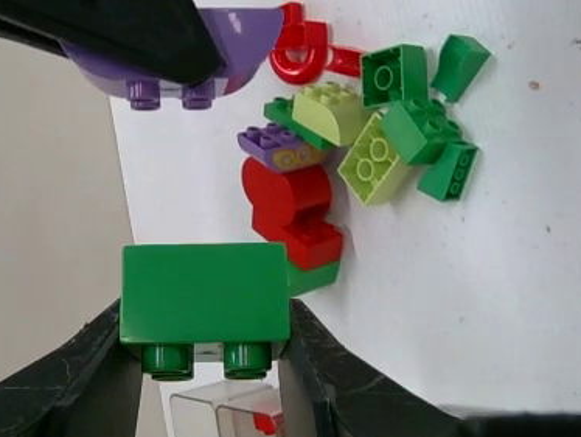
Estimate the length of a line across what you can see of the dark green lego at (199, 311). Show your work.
True size ≈ 3.1 cm
Endpoints: (119, 313), (287, 310)
Apparent size = √((287 - 119)² + (313 - 310)²) = 168 px
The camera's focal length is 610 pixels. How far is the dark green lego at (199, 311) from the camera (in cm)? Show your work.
Distance = focal length × true size / apparent size = 610 × 3.1 / 168 = 11.3 cm
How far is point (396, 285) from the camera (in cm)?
38.3
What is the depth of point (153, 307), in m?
0.11
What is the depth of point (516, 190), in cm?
30.9
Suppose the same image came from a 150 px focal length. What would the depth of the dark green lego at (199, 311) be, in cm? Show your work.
Distance = focal length × true size / apparent size = 150 × 3.1 / 168 = 2.8 cm
